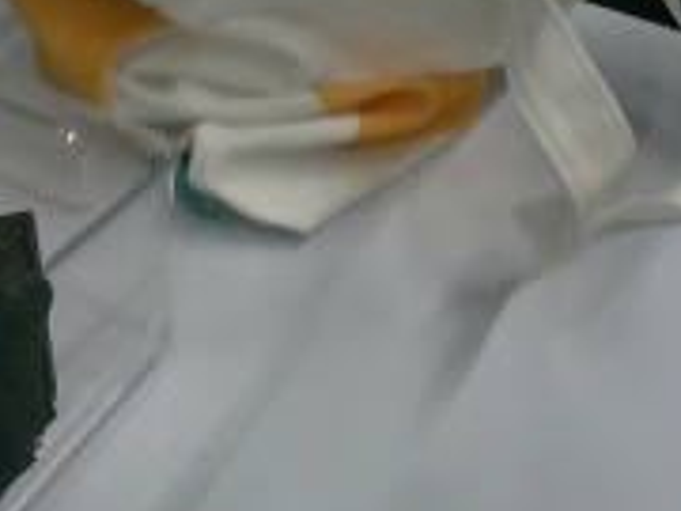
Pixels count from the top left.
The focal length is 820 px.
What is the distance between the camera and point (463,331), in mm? 299 mm
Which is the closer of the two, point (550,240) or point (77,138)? point (77,138)
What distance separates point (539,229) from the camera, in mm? 342 mm
